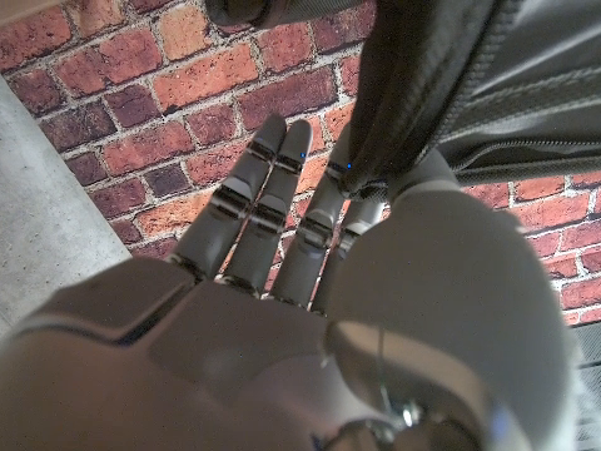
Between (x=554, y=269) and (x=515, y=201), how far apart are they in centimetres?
19.9

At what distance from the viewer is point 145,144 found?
57.1 cm

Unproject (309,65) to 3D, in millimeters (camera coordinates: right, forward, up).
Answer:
(17, 492, 255)

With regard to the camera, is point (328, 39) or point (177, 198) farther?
point (177, 198)

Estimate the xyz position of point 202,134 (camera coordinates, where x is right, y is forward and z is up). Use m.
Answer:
(-0.192, 0.558, 0.164)

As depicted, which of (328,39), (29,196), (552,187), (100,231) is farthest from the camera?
(100,231)

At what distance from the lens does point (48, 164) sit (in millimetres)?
654

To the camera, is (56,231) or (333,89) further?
(56,231)

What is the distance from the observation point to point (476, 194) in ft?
1.820

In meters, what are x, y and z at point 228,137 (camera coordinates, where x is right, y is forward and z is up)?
(-0.141, 0.557, 0.159)

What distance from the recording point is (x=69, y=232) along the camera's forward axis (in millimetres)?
663

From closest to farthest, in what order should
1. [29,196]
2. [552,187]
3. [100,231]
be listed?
[552,187] < [29,196] < [100,231]

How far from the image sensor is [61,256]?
63.0 centimetres

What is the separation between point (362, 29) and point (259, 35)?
0.171 meters

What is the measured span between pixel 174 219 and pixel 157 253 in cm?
10.4

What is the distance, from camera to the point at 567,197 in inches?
21.18

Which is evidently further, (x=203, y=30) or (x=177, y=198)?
(x=177, y=198)

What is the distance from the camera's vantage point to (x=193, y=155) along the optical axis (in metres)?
0.578

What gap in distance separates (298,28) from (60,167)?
62.9 cm

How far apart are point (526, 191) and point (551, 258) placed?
0.175m

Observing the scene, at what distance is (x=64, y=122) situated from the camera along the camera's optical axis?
555 millimetres

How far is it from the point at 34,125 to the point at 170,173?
1.124 feet

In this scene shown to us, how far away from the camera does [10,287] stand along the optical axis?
1.721 feet
